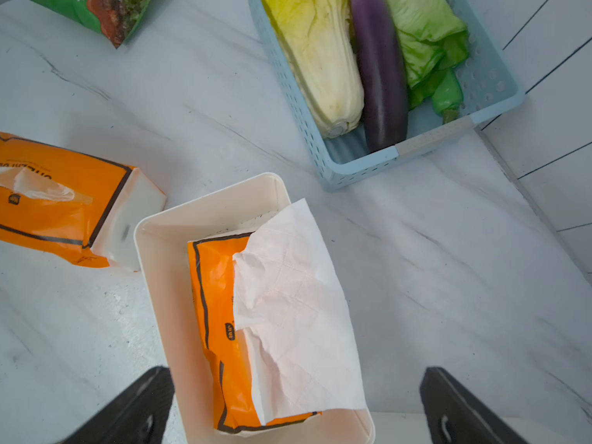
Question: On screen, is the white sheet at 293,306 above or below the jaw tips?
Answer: In the 2D image, the white sheet at 293,306 is above the jaw tips.

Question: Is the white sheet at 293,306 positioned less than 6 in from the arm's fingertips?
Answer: Yep

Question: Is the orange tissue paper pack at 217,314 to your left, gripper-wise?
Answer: Yep

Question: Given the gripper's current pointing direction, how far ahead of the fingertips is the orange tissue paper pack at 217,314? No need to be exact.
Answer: It's 10 cm.

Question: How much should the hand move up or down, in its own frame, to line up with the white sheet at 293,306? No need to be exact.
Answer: It's 5 cm down.

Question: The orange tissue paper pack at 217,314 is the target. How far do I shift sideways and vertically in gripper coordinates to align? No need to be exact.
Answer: It's 7 cm left and 6 cm down.

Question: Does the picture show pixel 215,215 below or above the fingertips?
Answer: Pixel 215,215 appears above the fingertips in the picture.

